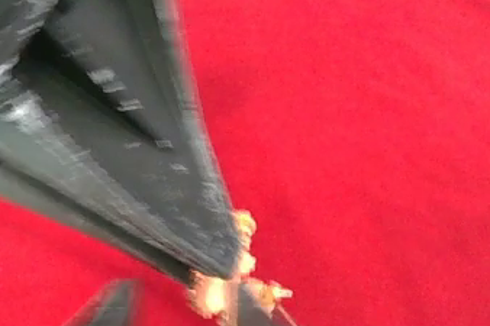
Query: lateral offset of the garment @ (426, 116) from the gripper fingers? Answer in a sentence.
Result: My estimate is 14.8 cm right.
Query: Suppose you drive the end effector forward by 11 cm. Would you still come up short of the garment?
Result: Yep.
